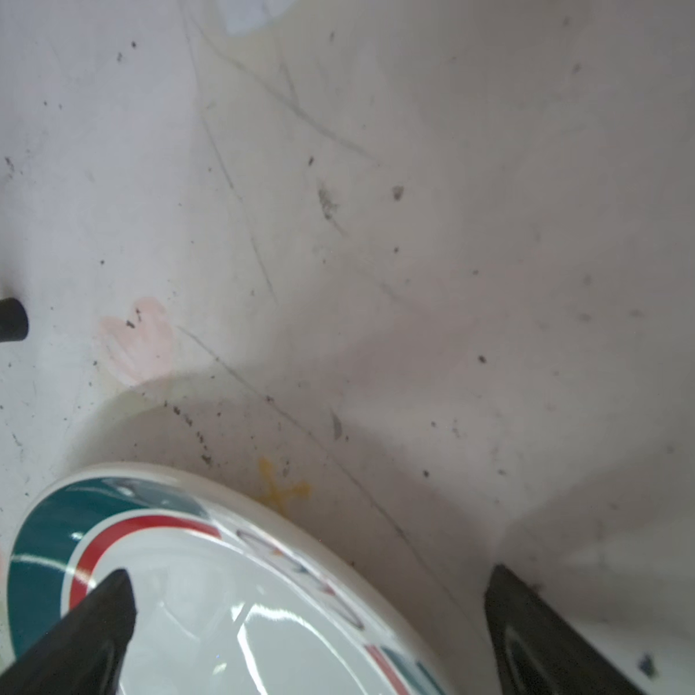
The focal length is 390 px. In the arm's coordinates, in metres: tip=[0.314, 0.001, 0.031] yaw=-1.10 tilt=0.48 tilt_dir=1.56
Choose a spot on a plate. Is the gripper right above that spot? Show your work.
Plate: at (259, 616)
Going straight down, the gripper lands at: (346, 525)
Error right in the picture: about -0.031 m
Error up in the picture: about -0.040 m
Picture right, in the arm's axes = (cos(yaw), sin(yaw)) = (cos(-1.10), sin(-1.10)) = (0.454, -0.891)
Picture up, in the arm's axes = (-sin(yaw), cos(yaw)) = (0.891, 0.454)
Move = error right * picture right + error up * picture up = -0.031 * (0.454, -0.891) + (-0.040) * (0.891, 0.454) = (-0.050, 0.009) m
Goal = tip + move = (0.314, 0.001) + (-0.050, 0.009) = (0.264, 0.010) m
Length of the move = sqrt((-0.050)^2 + 0.009^2) = 0.051 m
Lined up (within 0.02 m)? 0.051 >= 0.02, so no
